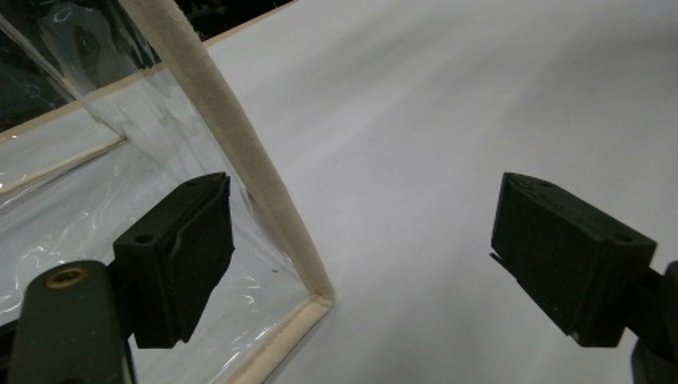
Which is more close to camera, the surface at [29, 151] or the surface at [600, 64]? The surface at [600, 64]
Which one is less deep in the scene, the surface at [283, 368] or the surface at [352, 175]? The surface at [283, 368]
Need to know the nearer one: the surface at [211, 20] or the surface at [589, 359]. The surface at [589, 359]
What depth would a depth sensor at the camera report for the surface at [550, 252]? 7.8 centimetres
